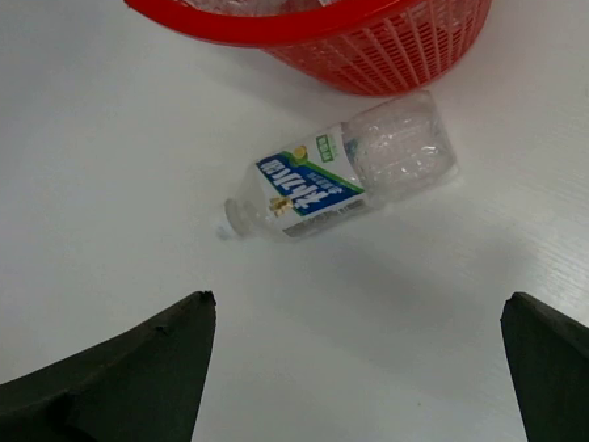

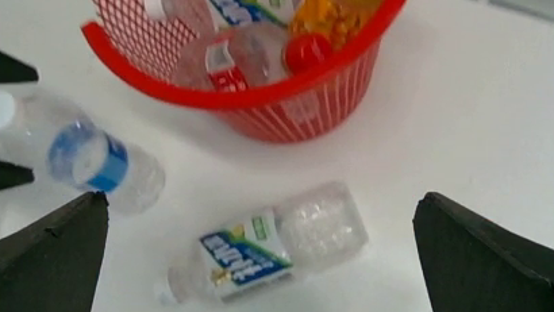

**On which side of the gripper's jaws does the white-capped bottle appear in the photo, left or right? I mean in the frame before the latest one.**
right

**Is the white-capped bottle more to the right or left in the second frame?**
left

